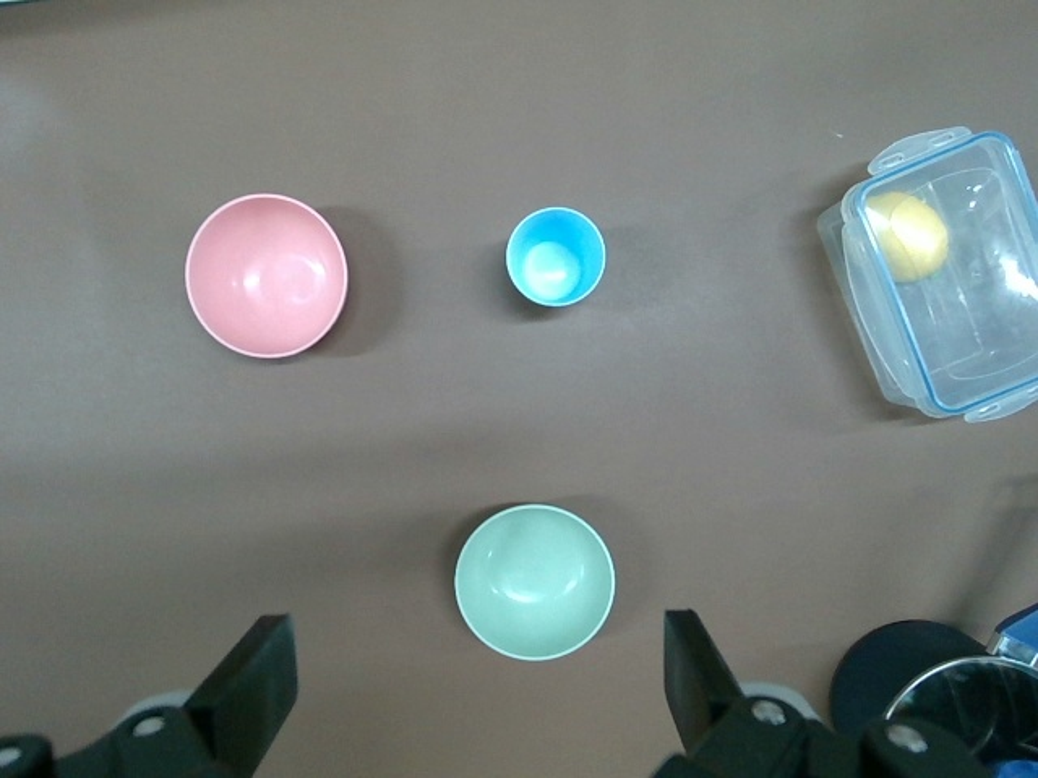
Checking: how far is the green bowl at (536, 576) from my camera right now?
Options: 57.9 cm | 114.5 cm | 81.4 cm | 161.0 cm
57.9 cm
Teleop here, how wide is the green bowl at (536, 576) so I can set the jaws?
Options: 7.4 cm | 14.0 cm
14.0 cm
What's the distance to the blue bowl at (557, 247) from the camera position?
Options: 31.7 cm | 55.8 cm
55.8 cm
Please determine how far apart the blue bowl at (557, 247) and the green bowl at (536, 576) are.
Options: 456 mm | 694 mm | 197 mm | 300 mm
300 mm
